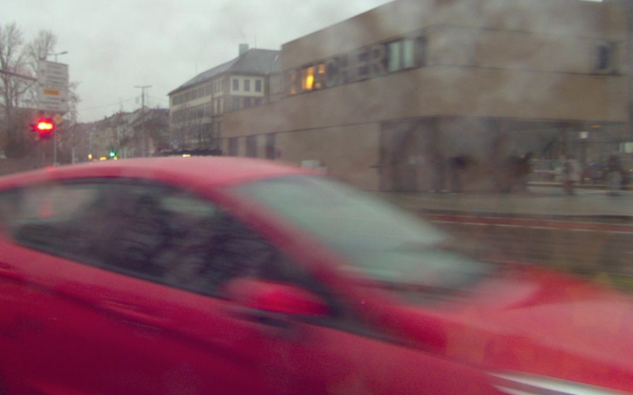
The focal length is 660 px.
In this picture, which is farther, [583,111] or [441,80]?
[583,111]

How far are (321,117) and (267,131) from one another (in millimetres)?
6228

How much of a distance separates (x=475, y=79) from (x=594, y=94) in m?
5.65

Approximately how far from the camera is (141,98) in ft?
112

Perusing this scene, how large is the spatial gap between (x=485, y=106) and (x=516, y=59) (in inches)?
91.2

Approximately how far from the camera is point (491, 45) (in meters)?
25.7

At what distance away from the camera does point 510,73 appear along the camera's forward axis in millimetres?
26291

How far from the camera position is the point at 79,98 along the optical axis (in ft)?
100

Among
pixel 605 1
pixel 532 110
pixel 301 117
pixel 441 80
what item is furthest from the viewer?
pixel 301 117

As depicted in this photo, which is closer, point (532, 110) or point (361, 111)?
point (532, 110)

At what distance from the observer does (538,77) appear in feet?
88.0

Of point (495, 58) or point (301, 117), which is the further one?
point (301, 117)

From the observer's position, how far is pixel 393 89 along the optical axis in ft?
88.8

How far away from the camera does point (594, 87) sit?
92.4 ft

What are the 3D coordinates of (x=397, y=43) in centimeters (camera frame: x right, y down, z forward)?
(317, -598, 2708)

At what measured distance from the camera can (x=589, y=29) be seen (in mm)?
28080

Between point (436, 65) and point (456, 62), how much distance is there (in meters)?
0.76

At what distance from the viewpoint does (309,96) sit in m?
33.0

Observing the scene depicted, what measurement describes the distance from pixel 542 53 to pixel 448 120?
429cm

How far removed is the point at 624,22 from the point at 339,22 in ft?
36.5

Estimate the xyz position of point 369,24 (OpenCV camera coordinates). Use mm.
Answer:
(2171, -7127, 28369)

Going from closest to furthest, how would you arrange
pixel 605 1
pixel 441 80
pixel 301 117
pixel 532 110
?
pixel 441 80, pixel 532 110, pixel 605 1, pixel 301 117

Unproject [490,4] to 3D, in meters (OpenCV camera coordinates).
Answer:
(6.32, -7.00, 25.66)
